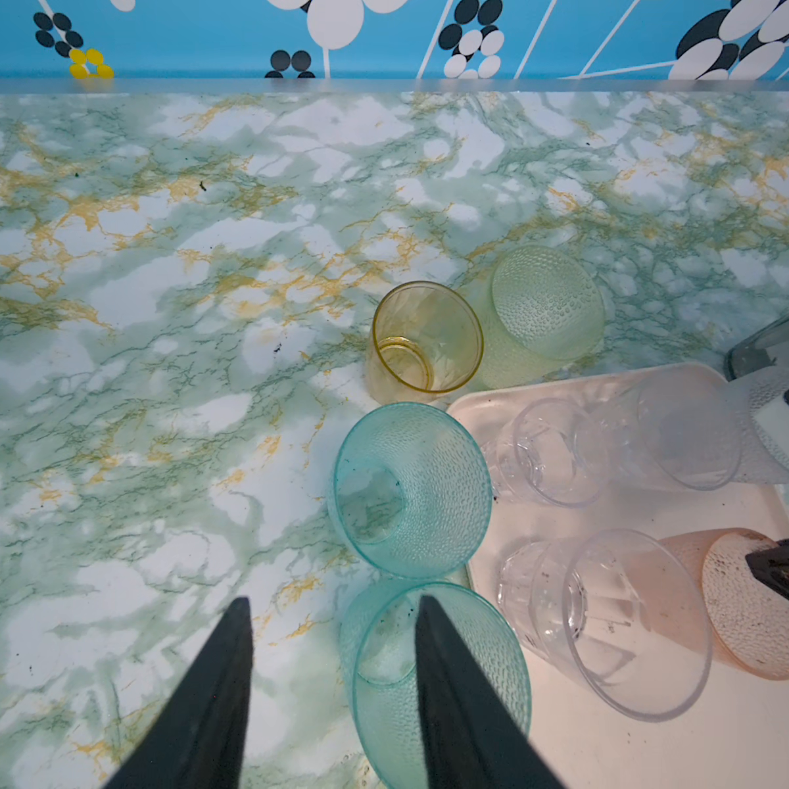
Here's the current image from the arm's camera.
Report fingertip-to-teal tumbler at (377, 502) range. (Unit: cm)
Answer: about 23.2 centimetres
